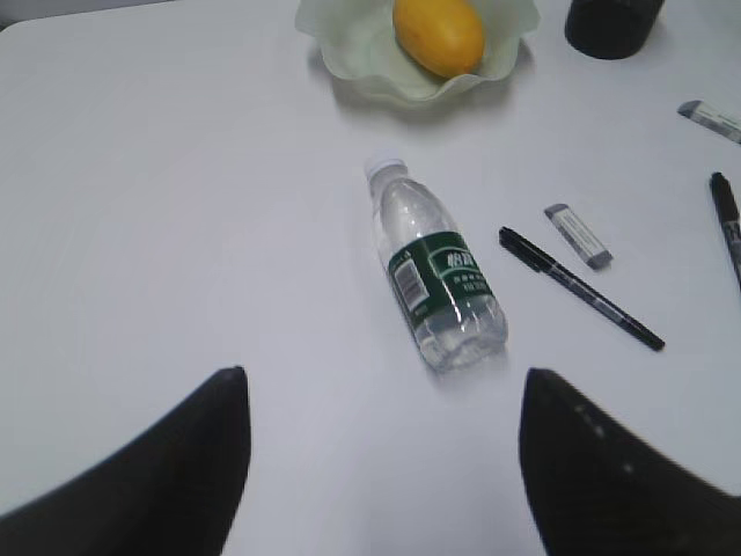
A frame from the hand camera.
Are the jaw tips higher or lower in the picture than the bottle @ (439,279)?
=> In the picture, the jaw tips appear lower than the bottle @ (439,279).
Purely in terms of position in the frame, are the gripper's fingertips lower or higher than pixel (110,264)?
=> The gripper's fingertips are lower in the frame.
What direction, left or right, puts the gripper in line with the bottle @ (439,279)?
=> Right, I think.
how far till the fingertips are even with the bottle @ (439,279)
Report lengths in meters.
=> Around 0.222 m to go.
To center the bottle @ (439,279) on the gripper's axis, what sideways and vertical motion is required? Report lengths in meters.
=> Shift 0.038 m right and 0.062 m down.
